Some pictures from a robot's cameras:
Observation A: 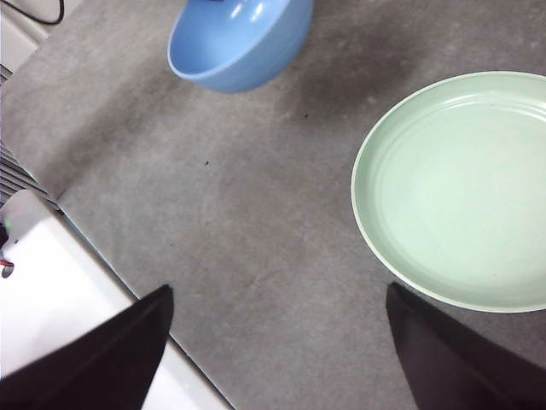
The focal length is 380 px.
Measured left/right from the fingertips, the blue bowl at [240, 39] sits 1.5 inches to the left.
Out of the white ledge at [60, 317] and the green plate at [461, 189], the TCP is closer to the green plate.
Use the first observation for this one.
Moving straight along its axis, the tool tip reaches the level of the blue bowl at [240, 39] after 12.0 inches.
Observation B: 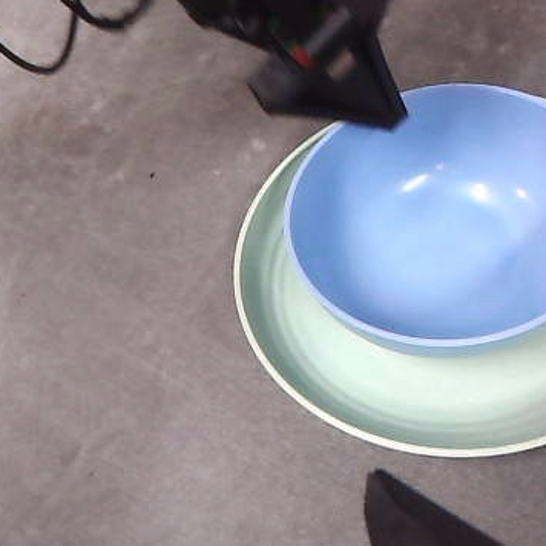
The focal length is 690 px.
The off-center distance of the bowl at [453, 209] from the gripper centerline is 5.8 inches to the right.
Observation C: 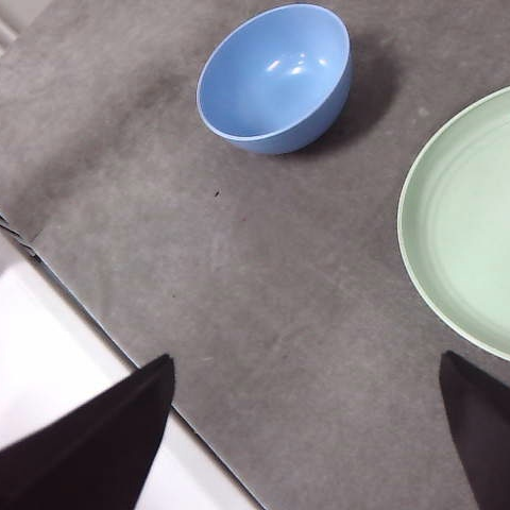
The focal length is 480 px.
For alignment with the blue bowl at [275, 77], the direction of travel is left.
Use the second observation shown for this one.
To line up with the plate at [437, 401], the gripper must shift right.
